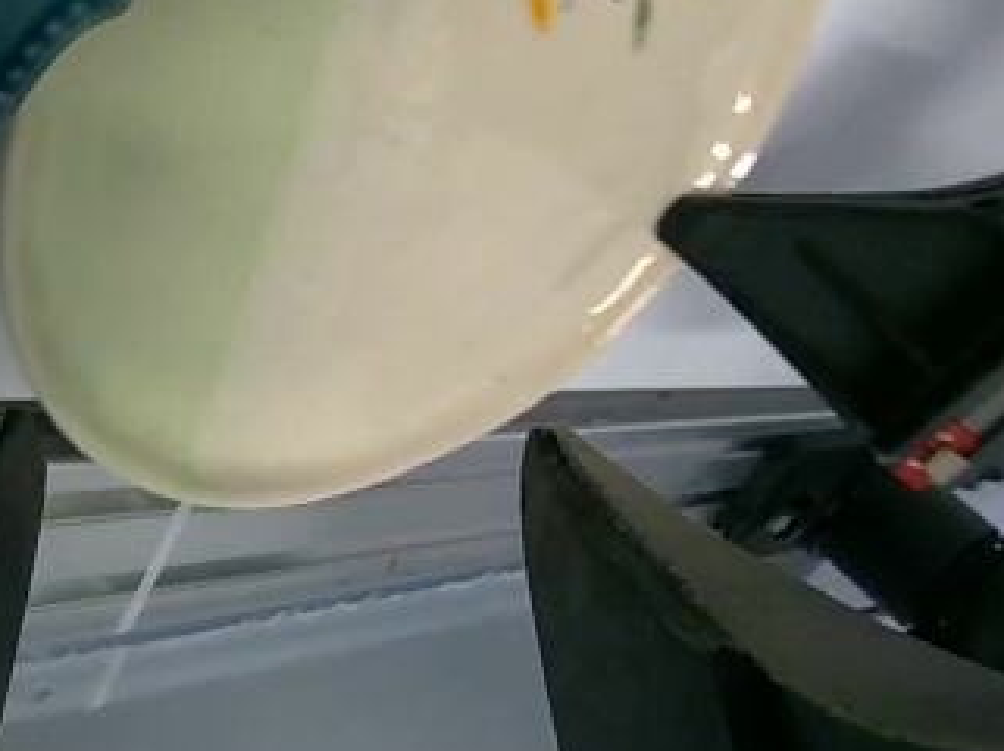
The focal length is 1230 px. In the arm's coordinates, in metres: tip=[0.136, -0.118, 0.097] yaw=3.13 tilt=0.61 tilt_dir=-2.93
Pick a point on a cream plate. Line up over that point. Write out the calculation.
Cream plate: at (426, 104)
Going straight down, the gripper lands at: (2, 109)
Offset right in the picture ≈ 0.090 m
Offset up in the picture ≈ -0.035 m
Picture right, in the arm's axes = (cos(yaw), sin(yaw)) = (cos(3.13), sin(3.13)) = (-1.000, 0.012)
Picture up, in the arm's axes = (-sin(yaw), cos(yaw)) = (-0.012, -1.000)
Move = offset right * picture right + offset up * picture up = 0.090 * (-1.000, 0.012) + (-0.035) * (-0.012, -1.000) = (-0.090, 0.036) m
Target = tip + move = (0.136, -0.118) + (-0.090, 0.036) = (0.046, -0.082) m
Distance to move = sqrt((-0.090)^2 + 0.036^2) = 0.097 m
Already lined up (within 0.02 m)? 0.097 >= 0.02, so no
